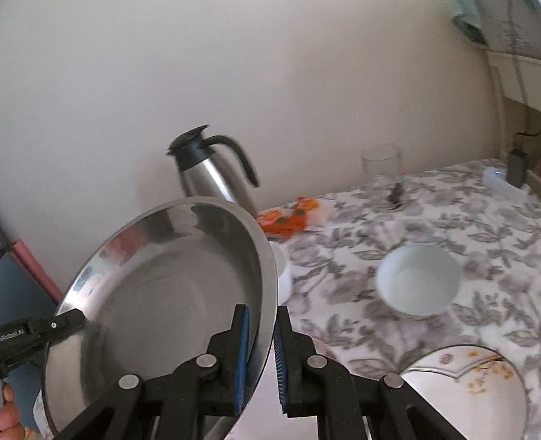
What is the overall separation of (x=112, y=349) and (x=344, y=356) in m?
0.260

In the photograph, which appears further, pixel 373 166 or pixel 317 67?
pixel 317 67

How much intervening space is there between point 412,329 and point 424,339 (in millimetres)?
23

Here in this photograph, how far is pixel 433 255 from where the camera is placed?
0.287 meters

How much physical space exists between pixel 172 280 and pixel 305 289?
0.823ft

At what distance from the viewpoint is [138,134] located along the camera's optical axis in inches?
23.96

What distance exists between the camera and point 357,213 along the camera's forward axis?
499mm

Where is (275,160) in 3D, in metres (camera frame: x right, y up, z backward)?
(0.014, 0.146, -0.612)

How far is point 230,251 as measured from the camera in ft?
0.613

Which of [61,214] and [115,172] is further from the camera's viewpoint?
[61,214]

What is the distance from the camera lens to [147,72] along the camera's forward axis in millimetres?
510

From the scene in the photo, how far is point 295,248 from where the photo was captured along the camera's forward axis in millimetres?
482

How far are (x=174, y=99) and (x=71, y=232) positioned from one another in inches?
30.64

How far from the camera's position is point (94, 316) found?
0.188m

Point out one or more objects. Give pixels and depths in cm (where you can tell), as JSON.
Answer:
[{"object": "plain white bowl", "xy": [419, 279], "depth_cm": 29.3}, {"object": "scalloped white plate", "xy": [466, 400]}, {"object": "clear glass", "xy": [382, 162]}]

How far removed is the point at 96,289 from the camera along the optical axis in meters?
0.202

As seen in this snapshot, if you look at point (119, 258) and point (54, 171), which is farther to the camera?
point (54, 171)

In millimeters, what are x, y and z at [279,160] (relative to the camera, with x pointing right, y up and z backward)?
(23, 147, -611)
